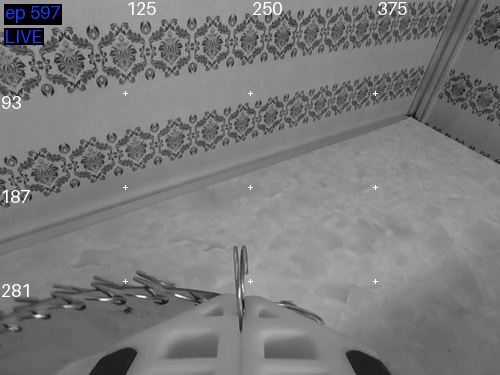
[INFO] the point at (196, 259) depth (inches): 16.8
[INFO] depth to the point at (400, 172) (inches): 24.5
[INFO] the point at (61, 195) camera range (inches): 17.6
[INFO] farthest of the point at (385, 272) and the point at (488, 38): point at (488, 38)
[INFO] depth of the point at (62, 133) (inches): 15.9
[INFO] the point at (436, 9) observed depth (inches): 26.9
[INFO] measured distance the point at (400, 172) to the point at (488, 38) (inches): 14.2
